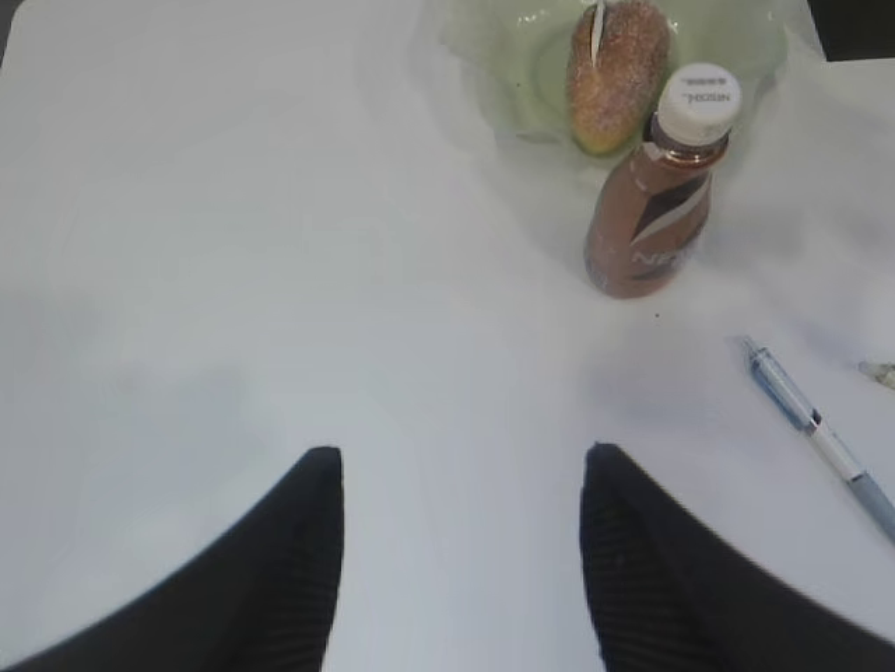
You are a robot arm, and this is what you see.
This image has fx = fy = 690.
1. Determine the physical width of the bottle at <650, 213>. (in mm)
47 mm
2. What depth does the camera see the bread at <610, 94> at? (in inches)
16.7 in
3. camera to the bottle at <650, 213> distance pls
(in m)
0.338 m
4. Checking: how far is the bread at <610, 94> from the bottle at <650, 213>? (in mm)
122 mm
